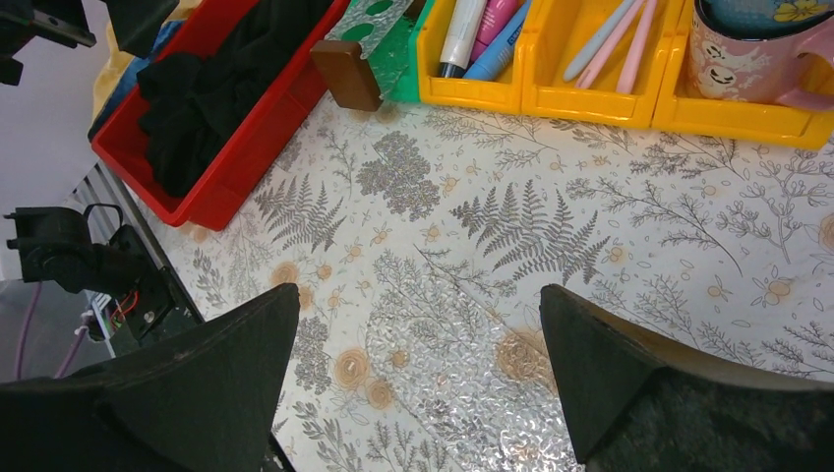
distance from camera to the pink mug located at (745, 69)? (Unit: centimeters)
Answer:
30.6 centimeters
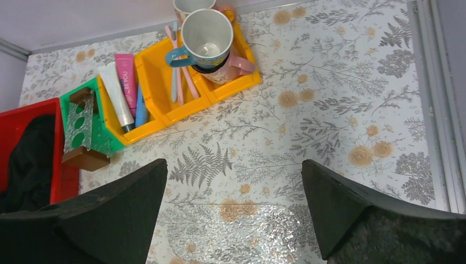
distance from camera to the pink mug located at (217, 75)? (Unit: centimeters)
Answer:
46.6 centimeters
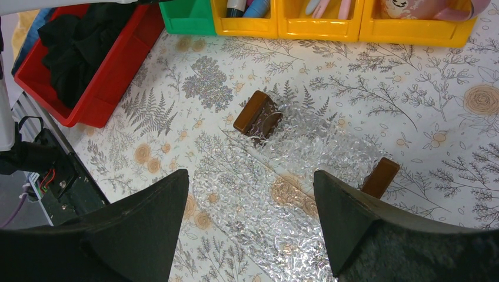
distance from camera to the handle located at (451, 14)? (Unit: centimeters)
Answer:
29.4 centimeters
